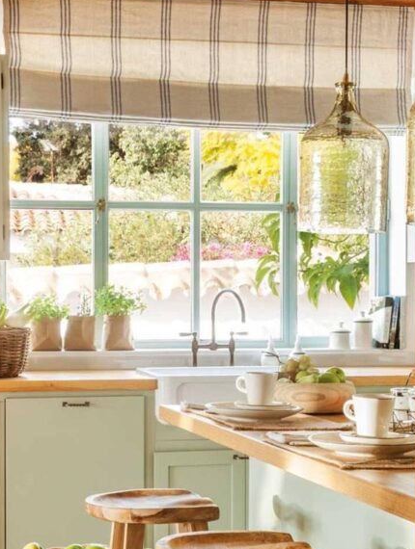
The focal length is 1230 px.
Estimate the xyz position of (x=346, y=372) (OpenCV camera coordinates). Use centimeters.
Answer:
(66, 46, 582)

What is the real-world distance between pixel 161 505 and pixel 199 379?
71.1 inches

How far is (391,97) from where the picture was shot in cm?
625

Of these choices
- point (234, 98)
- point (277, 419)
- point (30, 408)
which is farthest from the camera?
point (234, 98)

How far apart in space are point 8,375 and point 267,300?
5.19ft

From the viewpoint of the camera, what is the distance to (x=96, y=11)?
5749 mm

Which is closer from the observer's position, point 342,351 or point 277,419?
point 277,419

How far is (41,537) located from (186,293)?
1624 millimetres

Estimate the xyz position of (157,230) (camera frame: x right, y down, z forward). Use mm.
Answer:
(-248, -218, 6124)

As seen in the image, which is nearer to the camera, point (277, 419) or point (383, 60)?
point (277, 419)

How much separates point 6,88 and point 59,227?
0.78 m

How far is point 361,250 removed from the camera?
21.1 feet

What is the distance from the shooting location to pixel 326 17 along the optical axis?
611cm

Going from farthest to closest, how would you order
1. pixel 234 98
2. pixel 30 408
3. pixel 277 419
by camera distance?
pixel 234 98 > pixel 30 408 > pixel 277 419

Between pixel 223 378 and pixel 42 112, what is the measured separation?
1.51 m

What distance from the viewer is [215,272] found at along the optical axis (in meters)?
6.24

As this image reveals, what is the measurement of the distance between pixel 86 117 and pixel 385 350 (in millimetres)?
1930

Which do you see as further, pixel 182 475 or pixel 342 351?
pixel 342 351

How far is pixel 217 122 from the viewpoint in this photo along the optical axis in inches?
236

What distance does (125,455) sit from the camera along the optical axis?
5.15 meters

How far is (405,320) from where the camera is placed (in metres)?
6.41

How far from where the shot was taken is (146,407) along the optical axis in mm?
5175

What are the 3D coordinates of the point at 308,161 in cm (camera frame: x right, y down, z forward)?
(31, -35, 382)
